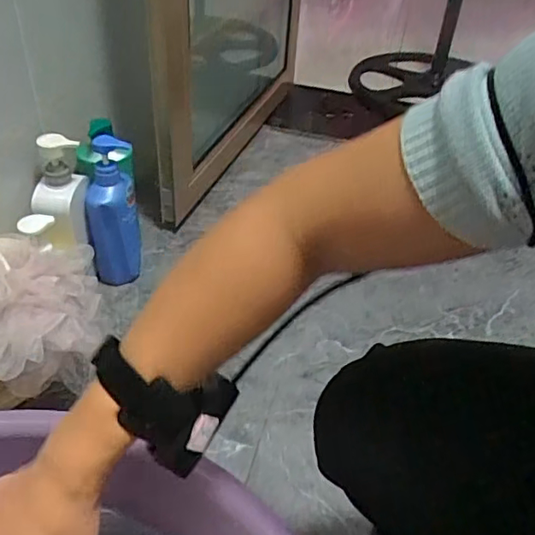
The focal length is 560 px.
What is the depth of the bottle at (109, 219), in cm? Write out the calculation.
Edge pixels: (102, 135), (120, 285)
Physical size ≈ 23.8 cm
Size in pixels = √((120 - 102)² + (285 - 135)²) = 151 px
Depth = focal length · physical size / size in pixels = 560 · 23.8 / 151 = 88.3 cm
